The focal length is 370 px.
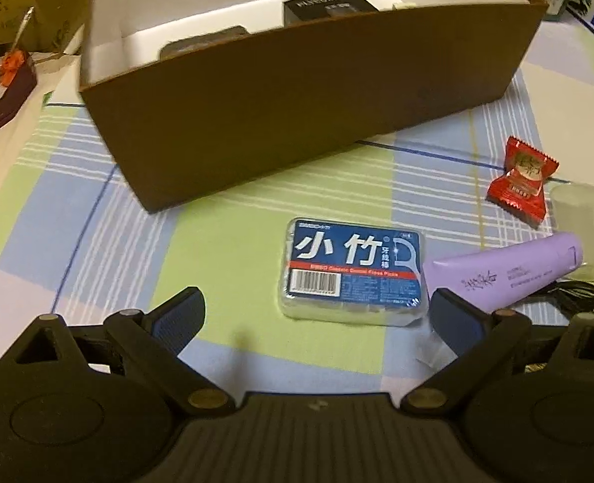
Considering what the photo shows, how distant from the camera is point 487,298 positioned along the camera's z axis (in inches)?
7.71

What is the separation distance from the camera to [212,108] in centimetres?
19.4

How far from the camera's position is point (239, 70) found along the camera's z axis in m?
0.18

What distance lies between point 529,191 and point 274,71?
207mm

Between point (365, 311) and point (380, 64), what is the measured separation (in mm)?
151

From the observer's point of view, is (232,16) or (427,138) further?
(232,16)

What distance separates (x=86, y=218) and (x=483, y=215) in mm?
301

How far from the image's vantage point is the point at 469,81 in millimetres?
264

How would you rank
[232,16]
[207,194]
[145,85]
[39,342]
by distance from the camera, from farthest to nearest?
[232,16] → [207,194] → [145,85] → [39,342]

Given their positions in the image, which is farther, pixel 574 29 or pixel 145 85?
pixel 574 29

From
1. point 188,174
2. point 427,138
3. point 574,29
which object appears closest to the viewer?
point 188,174

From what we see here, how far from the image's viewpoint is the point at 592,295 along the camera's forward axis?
207 millimetres

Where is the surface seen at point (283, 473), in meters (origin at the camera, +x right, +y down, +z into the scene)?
(-0.002, 0.034, 0.047)

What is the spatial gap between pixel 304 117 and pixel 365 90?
4.6 cm

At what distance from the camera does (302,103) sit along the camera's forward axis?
0.716ft

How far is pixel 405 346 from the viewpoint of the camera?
0.710 feet

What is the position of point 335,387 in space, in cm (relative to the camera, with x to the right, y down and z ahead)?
(2.1, 8.6, 20.6)

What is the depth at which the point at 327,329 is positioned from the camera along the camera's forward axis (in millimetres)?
222

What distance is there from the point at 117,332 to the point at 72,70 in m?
0.38

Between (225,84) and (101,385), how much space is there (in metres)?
0.16

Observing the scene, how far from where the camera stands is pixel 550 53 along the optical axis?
356mm

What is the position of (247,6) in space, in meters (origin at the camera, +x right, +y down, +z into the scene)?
(-0.061, -0.268, 0.366)

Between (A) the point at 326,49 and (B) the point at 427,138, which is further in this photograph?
(B) the point at 427,138
